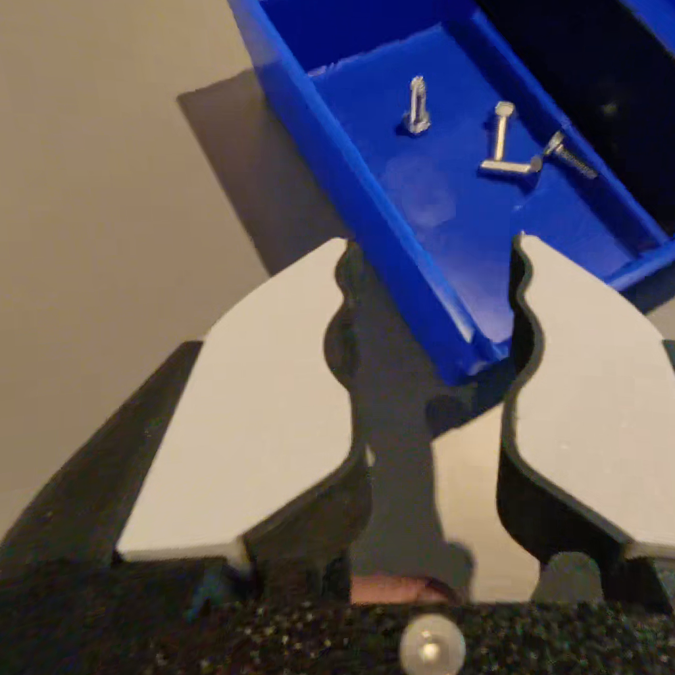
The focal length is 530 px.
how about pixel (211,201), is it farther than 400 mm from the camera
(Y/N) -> N
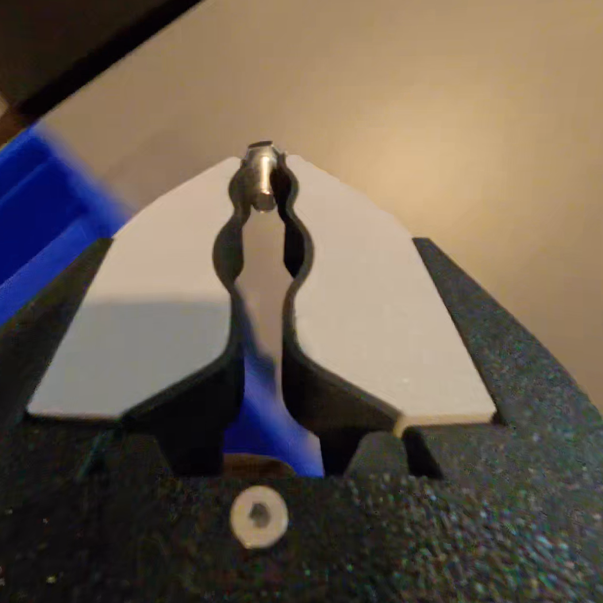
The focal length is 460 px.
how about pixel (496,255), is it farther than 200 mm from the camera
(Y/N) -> Y
